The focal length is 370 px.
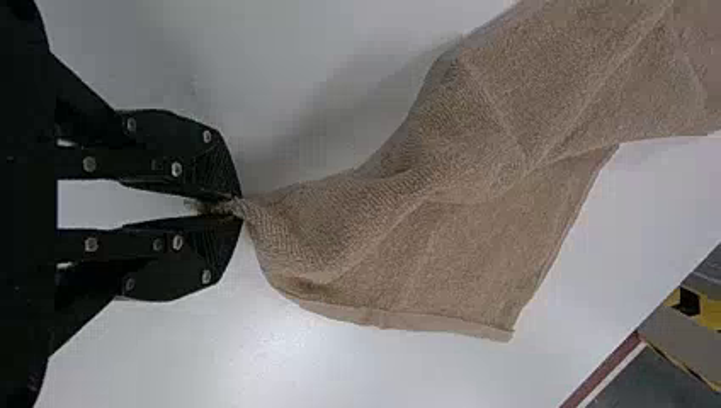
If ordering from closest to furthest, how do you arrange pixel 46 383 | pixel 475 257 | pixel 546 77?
1. pixel 46 383
2. pixel 546 77
3. pixel 475 257

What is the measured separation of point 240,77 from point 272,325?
156mm

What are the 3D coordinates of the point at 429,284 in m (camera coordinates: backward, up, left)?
(-0.286, -0.064, -0.049)

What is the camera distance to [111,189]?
0.603ft

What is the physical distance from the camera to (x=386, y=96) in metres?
0.227

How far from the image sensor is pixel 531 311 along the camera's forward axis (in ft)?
1.178

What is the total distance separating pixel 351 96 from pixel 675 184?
382 millimetres

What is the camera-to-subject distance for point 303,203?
0.689ft

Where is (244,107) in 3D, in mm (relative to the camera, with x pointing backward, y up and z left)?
(-196, 50, 65)

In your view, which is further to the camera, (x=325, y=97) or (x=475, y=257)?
(x=475, y=257)

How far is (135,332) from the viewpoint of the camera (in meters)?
0.207

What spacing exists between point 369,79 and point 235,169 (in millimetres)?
94

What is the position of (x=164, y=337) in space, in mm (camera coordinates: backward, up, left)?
(-215, -79, 119)

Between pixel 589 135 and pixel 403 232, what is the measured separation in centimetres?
15.7

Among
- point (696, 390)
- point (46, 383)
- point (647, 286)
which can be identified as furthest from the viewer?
point (696, 390)

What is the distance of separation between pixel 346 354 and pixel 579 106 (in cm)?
24.4

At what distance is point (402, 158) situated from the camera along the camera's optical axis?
0.228m

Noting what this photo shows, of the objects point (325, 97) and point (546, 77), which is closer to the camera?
point (325, 97)

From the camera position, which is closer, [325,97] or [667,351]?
[325,97]

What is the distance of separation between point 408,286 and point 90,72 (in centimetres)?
22.7

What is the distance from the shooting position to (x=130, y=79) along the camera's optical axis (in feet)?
0.559

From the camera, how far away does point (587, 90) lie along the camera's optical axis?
0.251m

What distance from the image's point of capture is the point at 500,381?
0.381 meters
